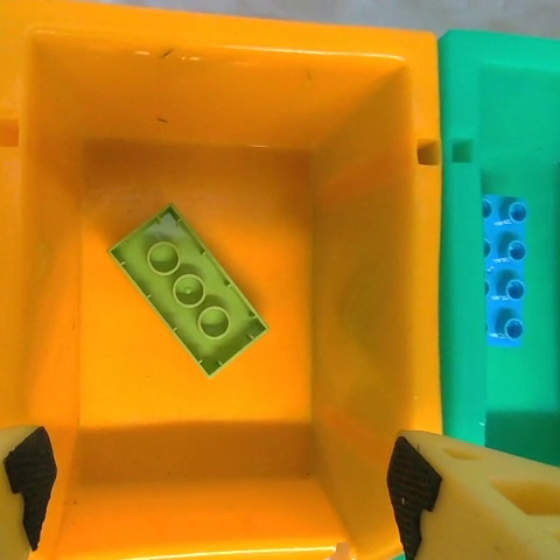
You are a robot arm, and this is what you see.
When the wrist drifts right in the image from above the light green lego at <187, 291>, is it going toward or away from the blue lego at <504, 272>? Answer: Toward
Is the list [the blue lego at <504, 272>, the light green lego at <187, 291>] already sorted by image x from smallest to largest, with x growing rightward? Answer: No
